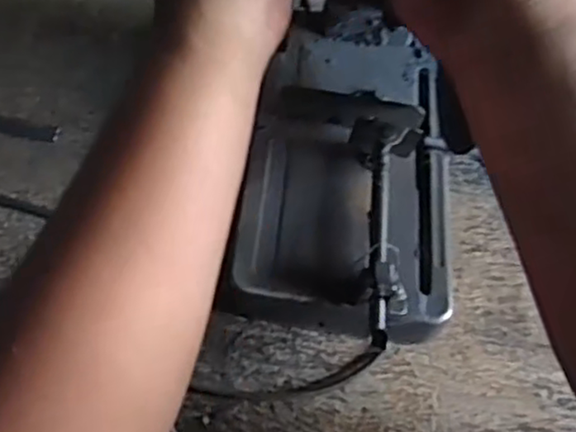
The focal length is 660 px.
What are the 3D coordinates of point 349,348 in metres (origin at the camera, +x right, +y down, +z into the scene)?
(0.068, 0.152, 0.798)

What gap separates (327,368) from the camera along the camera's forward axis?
78.7cm

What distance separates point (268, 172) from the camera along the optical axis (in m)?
0.821

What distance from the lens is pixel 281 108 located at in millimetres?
838

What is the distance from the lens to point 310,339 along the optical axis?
801 mm

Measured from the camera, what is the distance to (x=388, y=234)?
30.22 inches

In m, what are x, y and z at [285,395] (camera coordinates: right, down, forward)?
(-0.006, 0.199, 0.768)

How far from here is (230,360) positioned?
30.52 inches

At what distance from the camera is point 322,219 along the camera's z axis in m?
0.794

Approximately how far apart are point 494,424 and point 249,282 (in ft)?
1.021

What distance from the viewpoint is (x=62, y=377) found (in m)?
0.248

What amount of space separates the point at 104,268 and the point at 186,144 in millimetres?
59

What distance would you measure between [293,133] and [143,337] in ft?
1.966

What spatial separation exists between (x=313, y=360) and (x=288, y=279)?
10.5cm

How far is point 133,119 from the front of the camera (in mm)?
265

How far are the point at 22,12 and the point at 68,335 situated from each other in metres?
0.831

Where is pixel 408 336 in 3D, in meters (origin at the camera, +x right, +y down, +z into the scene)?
(0.131, 0.133, 0.776)
